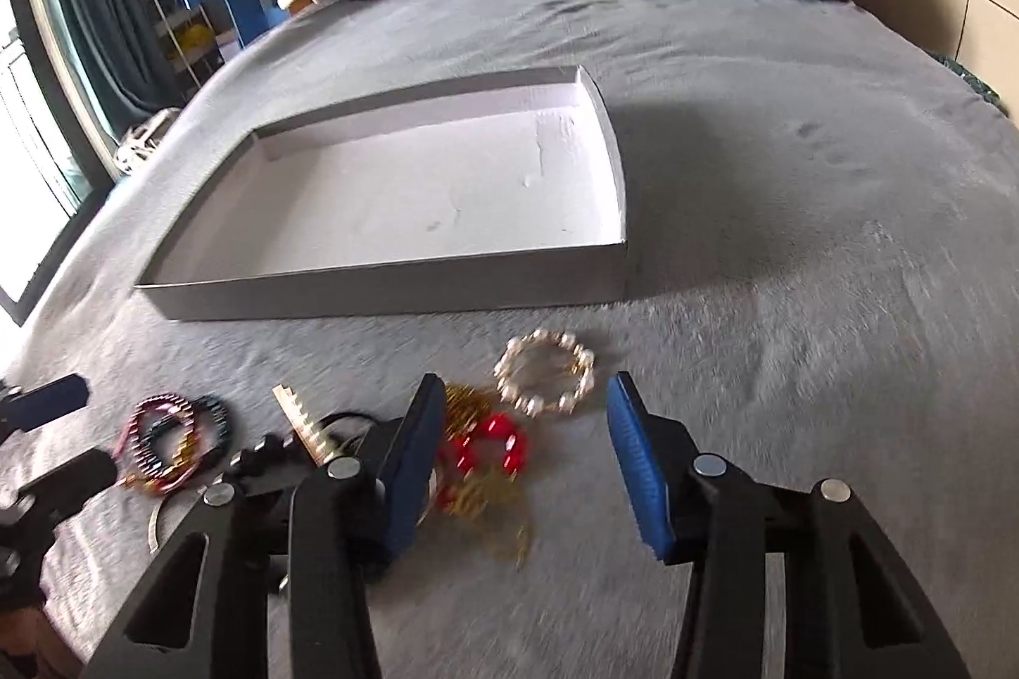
The width across the round pearl hair clip seen at x=529, y=404 works out to 3.9 cm.
A straight line from the shallow white tray seen at x=483, y=191 to the round pearl hair clip seen at x=529, y=404 would be 14.0 cm long.
